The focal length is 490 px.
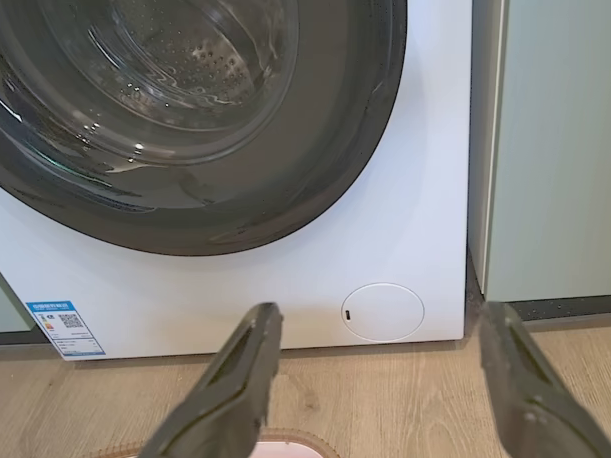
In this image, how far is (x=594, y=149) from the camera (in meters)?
0.51

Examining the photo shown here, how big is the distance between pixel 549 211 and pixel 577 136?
0.320 feet

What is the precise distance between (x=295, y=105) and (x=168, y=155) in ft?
0.53

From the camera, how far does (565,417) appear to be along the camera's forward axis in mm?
72

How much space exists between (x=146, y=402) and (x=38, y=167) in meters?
0.35

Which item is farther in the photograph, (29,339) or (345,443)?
(29,339)

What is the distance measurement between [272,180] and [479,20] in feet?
0.86

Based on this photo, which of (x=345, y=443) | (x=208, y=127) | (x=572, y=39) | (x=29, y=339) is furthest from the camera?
(x=29, y=339)

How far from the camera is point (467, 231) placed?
629 mm

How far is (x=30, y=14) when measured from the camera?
50.3 cm

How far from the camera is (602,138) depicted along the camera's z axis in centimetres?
50.5

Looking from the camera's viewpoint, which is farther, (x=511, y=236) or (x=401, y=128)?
(x=511, y=236)

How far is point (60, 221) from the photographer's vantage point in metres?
0.59

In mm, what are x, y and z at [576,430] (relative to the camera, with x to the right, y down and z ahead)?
(41, 31, 69)

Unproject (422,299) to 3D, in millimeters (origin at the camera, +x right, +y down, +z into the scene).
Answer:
(154, 93, 640)

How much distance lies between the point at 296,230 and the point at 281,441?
0.702 ft

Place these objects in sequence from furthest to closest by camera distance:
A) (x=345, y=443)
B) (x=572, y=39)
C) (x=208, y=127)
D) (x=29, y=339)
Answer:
1. (x=29, y=339)
2. (x=345, y=443)
3. (x=208, y=127)
4. (x=572, y=39)

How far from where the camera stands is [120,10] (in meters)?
0.50

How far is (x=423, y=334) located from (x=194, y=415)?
0.64m

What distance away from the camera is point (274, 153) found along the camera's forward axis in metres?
0.52

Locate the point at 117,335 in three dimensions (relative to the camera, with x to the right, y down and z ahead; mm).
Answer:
(-265, 152, 739)

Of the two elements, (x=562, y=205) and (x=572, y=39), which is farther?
(x=562, y=205)

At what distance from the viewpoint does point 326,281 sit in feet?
2.08
